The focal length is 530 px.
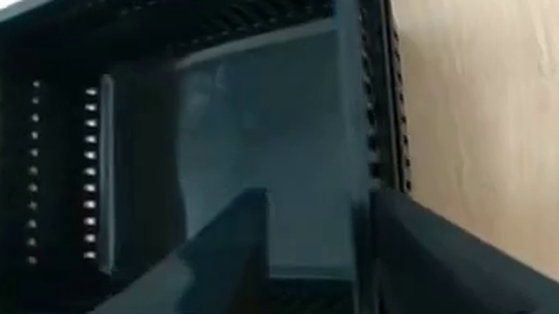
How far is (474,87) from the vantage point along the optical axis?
0.172 m

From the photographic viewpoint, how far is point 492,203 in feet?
0.548

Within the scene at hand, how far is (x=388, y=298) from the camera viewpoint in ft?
0.321

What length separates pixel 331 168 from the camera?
18.7 cm

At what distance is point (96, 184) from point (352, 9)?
0.151 metres

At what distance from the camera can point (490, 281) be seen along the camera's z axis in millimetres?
68

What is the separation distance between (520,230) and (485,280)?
105 millimetres

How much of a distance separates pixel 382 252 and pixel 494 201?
0.081 metres

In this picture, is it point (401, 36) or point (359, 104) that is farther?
point (401, 36)

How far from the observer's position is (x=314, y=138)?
0.622 feet

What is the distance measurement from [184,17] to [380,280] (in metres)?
0.125

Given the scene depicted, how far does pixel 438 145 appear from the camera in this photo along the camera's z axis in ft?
0.580

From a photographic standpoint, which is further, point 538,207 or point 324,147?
point 324,147

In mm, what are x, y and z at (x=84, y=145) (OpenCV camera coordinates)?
(-83, -5, 226)

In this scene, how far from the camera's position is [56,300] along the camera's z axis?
199 millimetres

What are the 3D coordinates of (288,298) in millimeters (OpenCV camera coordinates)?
(3, 45, 172)

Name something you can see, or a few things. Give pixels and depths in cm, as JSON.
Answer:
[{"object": "top black basket", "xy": [170, 153], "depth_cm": 22.1}]

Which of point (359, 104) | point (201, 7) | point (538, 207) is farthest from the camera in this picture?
point (201, 7)
